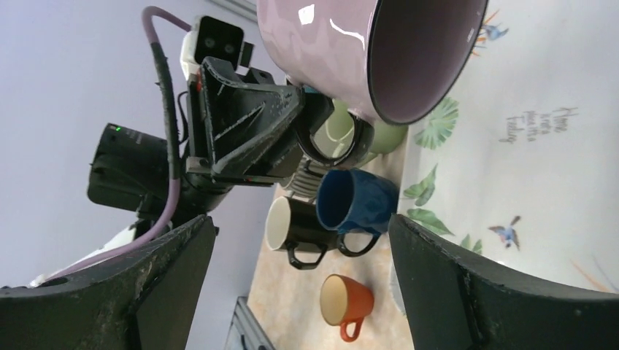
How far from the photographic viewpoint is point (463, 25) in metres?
0.162

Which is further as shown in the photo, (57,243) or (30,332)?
(57,243)

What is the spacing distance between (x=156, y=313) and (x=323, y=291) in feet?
1.235

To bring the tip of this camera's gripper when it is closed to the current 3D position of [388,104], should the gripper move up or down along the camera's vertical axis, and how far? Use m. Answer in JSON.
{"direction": "up", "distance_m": 0.056}

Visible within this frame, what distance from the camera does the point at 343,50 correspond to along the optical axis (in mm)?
128

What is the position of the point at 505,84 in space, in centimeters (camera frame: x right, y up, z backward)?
(20.6, 9.8, -32.9)

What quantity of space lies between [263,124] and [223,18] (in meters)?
0.702

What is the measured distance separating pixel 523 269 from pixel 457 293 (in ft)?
0.814

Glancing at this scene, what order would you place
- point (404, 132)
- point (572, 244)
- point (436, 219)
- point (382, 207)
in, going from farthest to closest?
point (404, 132), point (382, 207), point (436, 219), point (572, 244)

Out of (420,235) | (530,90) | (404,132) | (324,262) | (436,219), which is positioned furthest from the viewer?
(324,262)

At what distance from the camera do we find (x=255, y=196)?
0.847 meters

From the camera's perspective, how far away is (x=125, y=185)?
27.2cm

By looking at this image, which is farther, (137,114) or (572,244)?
(137,114)

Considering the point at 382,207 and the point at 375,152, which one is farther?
the point at 375,152

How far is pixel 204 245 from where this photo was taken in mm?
133

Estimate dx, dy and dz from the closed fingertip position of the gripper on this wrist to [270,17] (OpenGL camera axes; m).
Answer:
(-0.016, 0.103, -0.014)

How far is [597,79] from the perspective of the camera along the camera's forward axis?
259 mm

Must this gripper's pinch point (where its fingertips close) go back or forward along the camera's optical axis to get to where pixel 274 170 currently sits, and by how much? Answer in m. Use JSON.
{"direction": "forward", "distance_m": 0.079}

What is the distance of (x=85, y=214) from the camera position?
0.679 m

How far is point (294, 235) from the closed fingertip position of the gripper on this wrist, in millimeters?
317

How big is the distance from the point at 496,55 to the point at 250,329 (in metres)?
0.716

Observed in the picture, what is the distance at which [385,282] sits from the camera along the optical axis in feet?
1.370

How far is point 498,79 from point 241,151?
0.972 feet

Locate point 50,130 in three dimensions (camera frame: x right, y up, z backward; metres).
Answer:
(-0.531, 0.095, -0.639)

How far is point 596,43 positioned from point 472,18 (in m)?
0.196

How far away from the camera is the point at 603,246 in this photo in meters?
0.232

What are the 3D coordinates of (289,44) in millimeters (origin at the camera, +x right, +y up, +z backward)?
(-10, 67, -159)
